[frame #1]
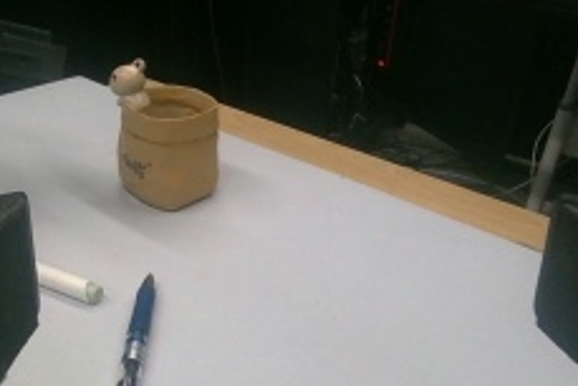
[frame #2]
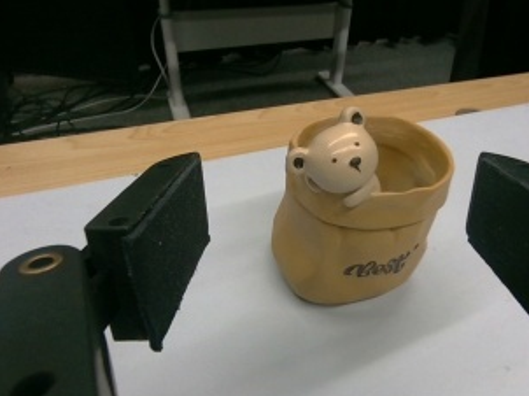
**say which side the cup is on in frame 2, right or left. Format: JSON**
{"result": "right"}

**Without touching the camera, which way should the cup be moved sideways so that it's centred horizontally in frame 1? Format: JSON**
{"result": "right"}

